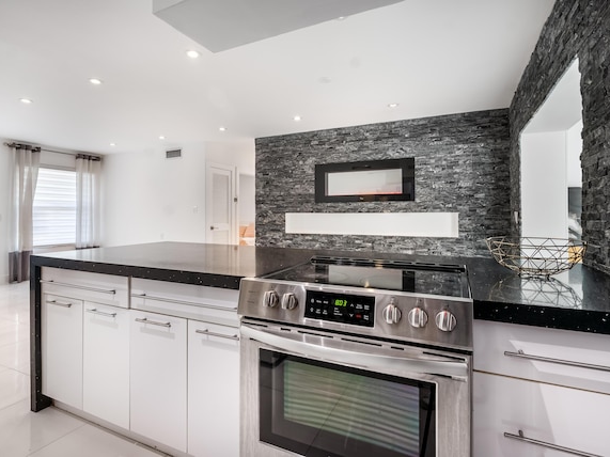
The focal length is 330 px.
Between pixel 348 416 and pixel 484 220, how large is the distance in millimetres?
3680

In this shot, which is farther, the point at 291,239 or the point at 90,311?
the point at 291,239

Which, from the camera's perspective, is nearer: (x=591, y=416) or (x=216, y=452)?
(x=591, y=416)

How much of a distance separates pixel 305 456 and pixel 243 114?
394cm

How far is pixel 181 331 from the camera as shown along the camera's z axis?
1.45 metres

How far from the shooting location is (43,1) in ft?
6.58

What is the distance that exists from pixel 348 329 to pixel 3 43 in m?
3.35

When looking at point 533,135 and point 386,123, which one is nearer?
point 533,135

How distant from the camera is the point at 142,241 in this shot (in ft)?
22.0

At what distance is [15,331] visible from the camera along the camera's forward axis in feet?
11.0

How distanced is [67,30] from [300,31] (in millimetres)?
1632

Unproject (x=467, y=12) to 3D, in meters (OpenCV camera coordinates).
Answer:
(1.05, -1.40, 2.08)

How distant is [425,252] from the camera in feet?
14.2

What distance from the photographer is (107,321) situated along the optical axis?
1.67 m

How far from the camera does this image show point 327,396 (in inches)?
41.8

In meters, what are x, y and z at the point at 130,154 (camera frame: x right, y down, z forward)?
(-3.57, -1.52, 6.79)

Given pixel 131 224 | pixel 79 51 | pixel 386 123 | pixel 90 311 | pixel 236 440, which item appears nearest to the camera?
pixel 236 440

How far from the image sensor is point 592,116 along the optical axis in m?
1.37

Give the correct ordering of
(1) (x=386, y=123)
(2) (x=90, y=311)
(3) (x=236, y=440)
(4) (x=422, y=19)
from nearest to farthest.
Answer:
(3) (x=236, y=440), (2) (x=90, y=311), (4) (x=422, y=19), (1) (x=386, y=123)

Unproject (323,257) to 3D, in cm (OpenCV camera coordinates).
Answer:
(10, 16, 179)

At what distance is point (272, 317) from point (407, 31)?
2239 millimetres

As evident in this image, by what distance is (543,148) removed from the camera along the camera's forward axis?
9.76 feet

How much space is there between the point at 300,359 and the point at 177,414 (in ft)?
2.50
